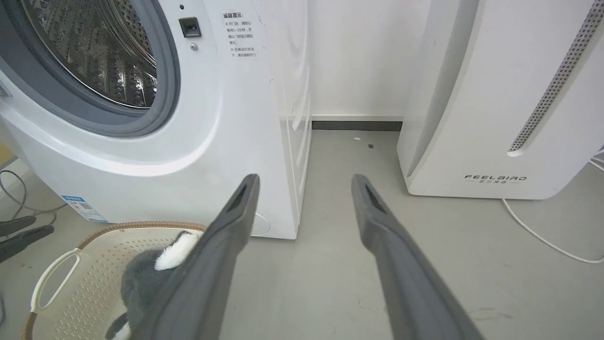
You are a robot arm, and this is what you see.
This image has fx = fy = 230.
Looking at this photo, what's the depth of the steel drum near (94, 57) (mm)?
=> 604
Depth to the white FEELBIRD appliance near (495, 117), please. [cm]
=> 45.3
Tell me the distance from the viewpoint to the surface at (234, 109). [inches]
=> 13.1
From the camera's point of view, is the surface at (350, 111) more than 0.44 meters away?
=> Yes.
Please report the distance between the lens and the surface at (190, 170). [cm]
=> 43.2
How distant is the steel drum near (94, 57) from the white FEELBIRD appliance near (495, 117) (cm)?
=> 98.0
